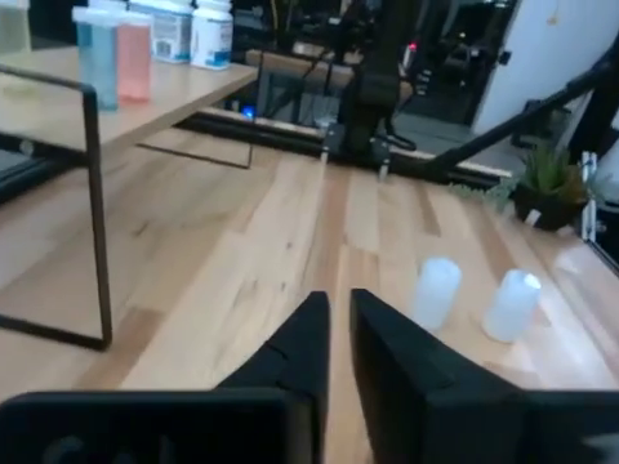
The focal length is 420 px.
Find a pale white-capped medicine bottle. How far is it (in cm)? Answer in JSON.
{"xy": [213, 34], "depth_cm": 49.7}
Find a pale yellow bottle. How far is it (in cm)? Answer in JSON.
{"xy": [13, 52], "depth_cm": 28.1}
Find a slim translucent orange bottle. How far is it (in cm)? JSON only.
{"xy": [133, 21], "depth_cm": 29.3}
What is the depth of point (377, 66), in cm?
66.2
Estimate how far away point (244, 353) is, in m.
0.316
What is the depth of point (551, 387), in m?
0.341
